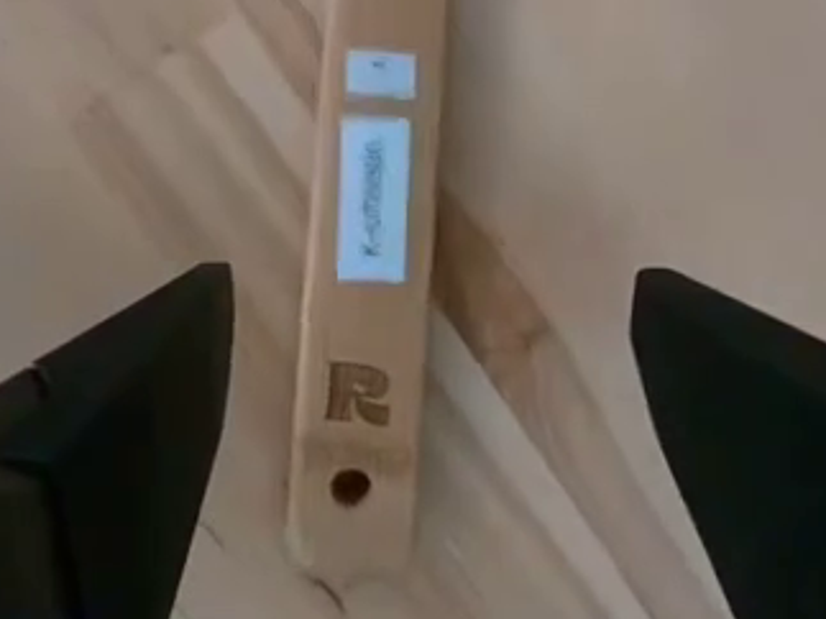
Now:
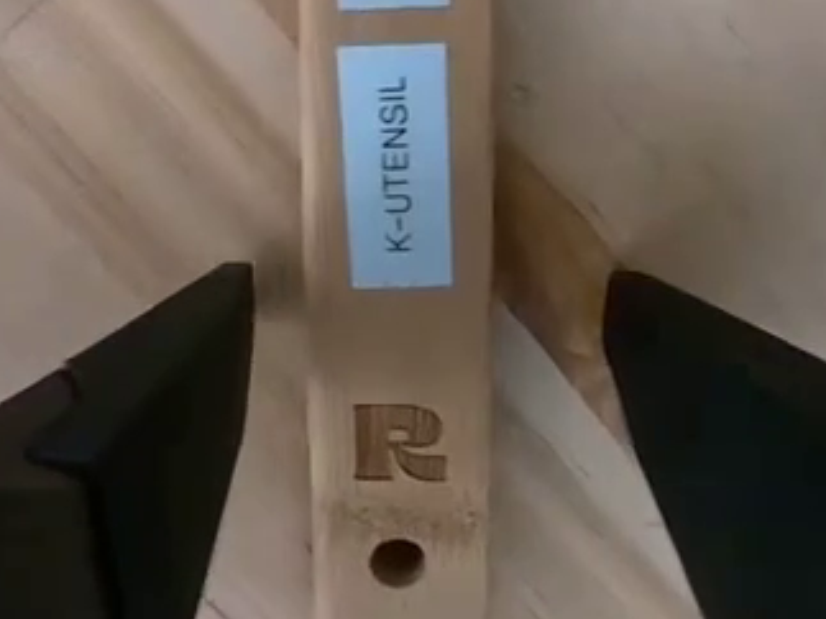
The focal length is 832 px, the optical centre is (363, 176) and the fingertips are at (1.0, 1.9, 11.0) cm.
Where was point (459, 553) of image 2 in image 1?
[395, 483]
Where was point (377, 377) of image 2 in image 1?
[347, 344]
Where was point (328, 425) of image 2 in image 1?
[310, 375]
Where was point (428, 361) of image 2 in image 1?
[383, 336]
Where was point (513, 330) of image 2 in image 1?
[442, 325]
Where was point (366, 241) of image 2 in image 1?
[349, 246]
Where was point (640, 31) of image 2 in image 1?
[538, 126]
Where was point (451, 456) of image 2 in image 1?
[393, 408]
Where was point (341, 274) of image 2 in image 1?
[330, 268]
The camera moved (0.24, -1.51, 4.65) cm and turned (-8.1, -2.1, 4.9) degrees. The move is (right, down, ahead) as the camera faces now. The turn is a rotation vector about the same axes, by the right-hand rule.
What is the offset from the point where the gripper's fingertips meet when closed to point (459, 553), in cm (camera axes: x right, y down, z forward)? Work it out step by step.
Same point in image 1: (395, 483)
Lens distortion: small
Corrected for the turn = (395, 483) rotated by (8.1, 2.1, -4.9) degrees = (444, 351)
Shift in y = 351 - 553 = -202 px
Pixels from centre = 351 - 176 = 175 px
Depth = (focal length × move down - pixels from centre × move ahead) / shift = (832 × (-1.51) - 175 × 4.65) / (-202) = (-1256.32 - 813.75) / (-202) = -2070.07 / (-202) = 10.2 cm
Right of the camera = (x - centre x) × depth / focal length = (459 - 363) × 10.2 / 832 = 1.2 cm
Down from the camera = (y - centre y) × depth / focal length = (553 - 176) × 10.2 / 832 = 4.6 cm
From the fingertips = (right, down, depth) - fingertips = (1.2, 4.6, 10.2) - (1.0, 1.9, 11.0) = (0.2, 2.7, -0.8) cm
Between the fingers? no
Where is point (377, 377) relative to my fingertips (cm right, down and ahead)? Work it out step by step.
Same point in image 1: (347, 344)
Lens distortion: small
Corrected for the turn = (347, 344) rotated by (8.1, 2.1, -4.9) degrees = (387, 224)
Shift in y = 224 - 377 = -153 px
Pixels from centre = 224 - 176 = 48 px
Depth = (focal length × move down - pixels from centre × move ahead) / shift = (832 × (-1.51) - 48 × 4.65) / (-153) = (-1256.32 - 223.2) / (-153) = -1479.52 / (-153) = 9.7 cm
Right of the camera = (x - centre x) × depth / focal length = (377 - 363) × 9.7 / 832 = 0.2 cm
Down from the camera = (y - centre y) × depth / focal length = (377 - 176) × 9.7 / 832 = 2.3 cm
From the fingertips = (right, down, depth) - fingertips = (0.2, 2.3, 9.7) - (1.0, 1.9, 11.0) = (-0.8, 0.4, -1.3) cm
Between the fingers? yes
